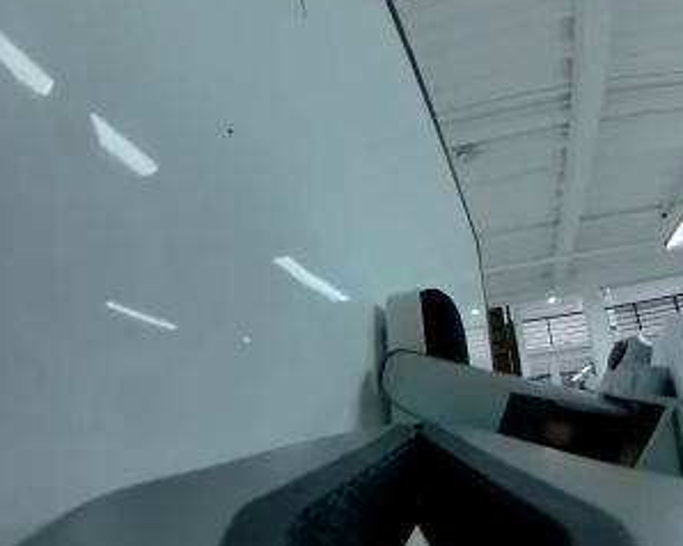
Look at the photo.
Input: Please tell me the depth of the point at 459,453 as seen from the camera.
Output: 0.082 metres
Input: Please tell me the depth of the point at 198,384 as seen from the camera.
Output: 0.115 metres
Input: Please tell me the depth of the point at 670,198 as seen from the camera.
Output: 2.047 metres
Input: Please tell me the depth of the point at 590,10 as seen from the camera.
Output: 1.053 metres
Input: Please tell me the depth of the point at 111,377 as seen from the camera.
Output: 0.083 metres
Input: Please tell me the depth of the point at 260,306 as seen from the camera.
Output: 0.128 metres
